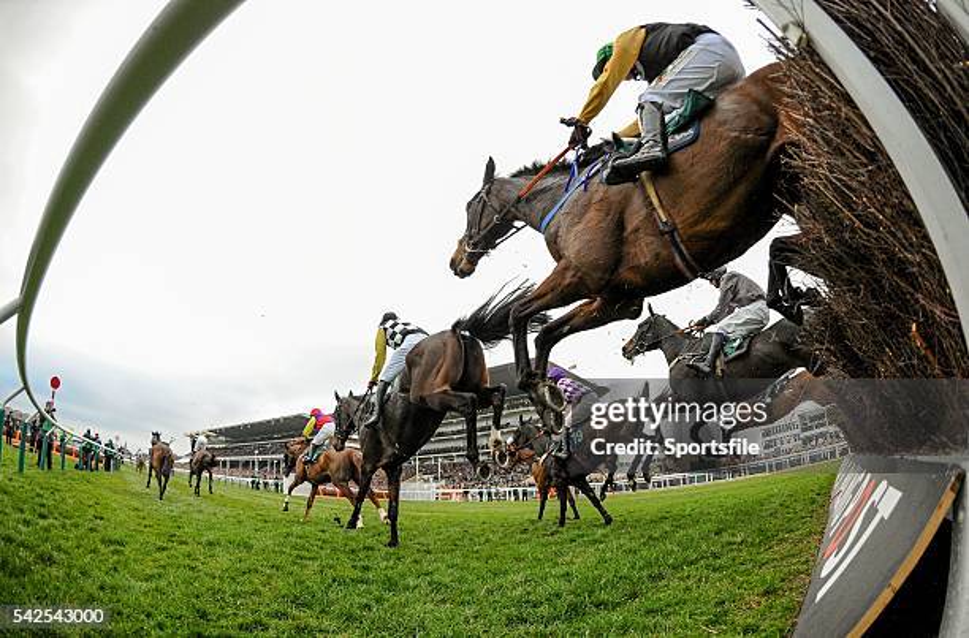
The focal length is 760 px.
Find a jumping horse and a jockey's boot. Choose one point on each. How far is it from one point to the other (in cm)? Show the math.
Jumping horse: pixel (627, 225), depth ~ 402.2 cm
Jockey's boot: pixel (645, 149), depth ~ 377.9 cm
Gap across the image ~ 35.0 cm
Depth gap = 402.2 - 377.9 = 24.3 cm
Distance = sqrt(gap across the image**2 + depth gap**2) = sqrt(35.0**2 + 24.3**2) = 42.6 cm
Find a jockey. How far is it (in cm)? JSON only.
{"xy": [665, 87], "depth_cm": 381.2}
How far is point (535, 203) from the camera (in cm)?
489.5
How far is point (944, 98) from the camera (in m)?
2.30
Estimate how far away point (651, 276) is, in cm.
399.2
